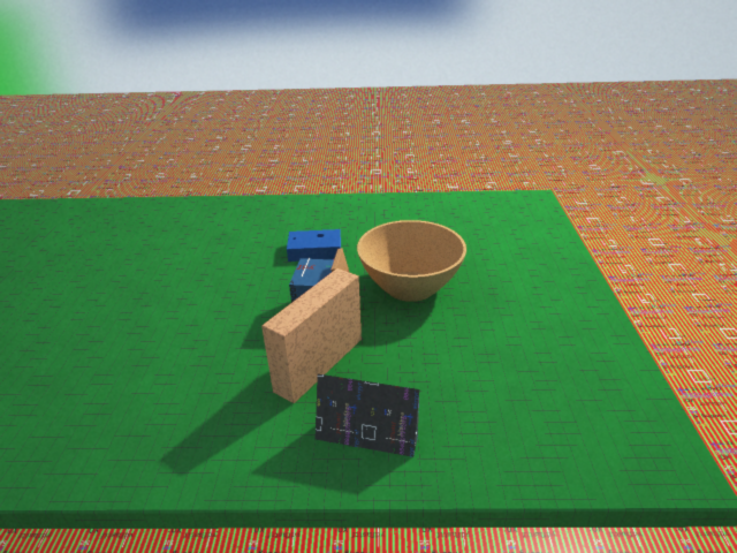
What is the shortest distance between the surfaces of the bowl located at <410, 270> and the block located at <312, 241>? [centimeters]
7 cm

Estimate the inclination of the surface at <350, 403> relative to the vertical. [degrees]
20 deg

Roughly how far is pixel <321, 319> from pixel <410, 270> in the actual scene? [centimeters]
25 cm

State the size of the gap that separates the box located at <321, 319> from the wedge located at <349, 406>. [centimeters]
4 cm

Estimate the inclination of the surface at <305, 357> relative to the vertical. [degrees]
0 deg

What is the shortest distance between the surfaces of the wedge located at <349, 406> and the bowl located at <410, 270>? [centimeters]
19 cm

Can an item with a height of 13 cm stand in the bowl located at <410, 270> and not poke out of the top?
Nope

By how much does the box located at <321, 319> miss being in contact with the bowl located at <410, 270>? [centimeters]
6 cm

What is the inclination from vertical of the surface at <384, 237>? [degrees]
22 deg

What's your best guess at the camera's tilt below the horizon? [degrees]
34 deg

